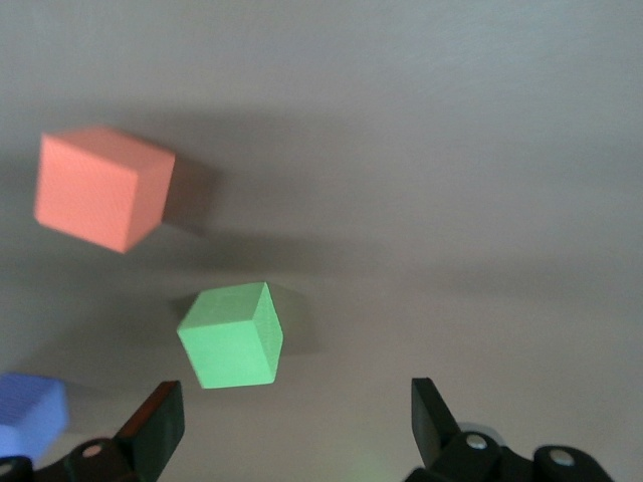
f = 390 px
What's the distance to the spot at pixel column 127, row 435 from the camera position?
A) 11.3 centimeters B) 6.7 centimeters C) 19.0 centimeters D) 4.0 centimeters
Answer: A
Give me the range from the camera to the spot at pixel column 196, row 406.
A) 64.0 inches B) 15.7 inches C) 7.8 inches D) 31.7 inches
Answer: B
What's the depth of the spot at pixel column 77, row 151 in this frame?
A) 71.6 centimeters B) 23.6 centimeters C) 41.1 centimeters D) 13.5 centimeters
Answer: B
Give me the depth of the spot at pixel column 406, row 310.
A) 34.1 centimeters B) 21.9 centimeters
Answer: A
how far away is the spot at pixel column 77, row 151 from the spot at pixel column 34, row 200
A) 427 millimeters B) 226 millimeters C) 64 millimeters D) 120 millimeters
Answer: D
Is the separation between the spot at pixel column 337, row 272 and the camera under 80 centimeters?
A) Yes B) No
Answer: A
